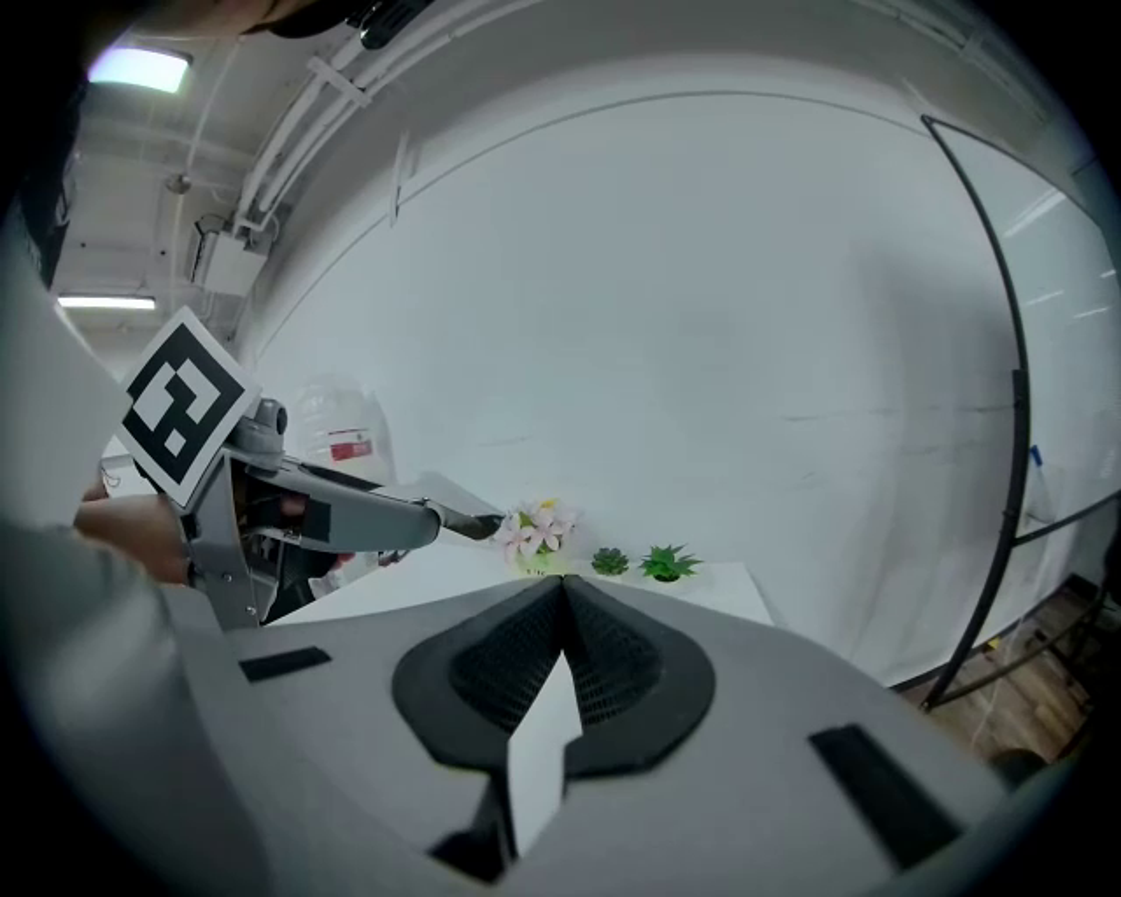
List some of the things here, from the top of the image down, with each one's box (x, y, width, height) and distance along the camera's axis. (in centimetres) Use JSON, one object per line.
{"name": "green succulent plant", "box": [641, 545, 60, 37], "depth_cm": 43.1}
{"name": "green succulent plant", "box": [592, 548, 37, 28], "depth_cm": 48.4}

